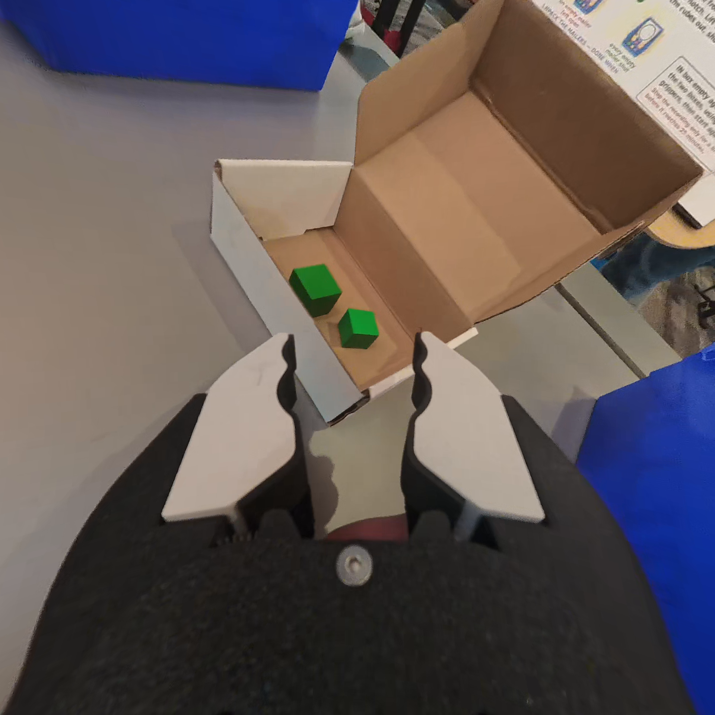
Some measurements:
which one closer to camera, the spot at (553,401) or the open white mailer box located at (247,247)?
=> The open white mailer box located at (247,247).
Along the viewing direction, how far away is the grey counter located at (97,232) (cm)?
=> Approximately 17.5 cm.
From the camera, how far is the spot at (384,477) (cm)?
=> Approximately 18.4 cm.
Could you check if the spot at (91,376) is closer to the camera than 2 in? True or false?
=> False.
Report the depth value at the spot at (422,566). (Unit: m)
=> Approximately 0.049 m.
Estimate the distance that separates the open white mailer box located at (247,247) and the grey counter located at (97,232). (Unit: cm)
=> Approximately 9.0 cm.
